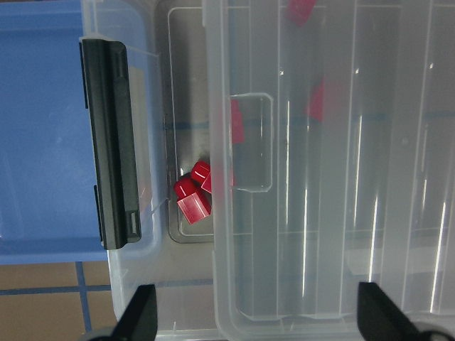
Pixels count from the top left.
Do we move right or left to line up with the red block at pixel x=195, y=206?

left

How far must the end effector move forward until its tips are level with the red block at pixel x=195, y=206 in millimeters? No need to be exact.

269

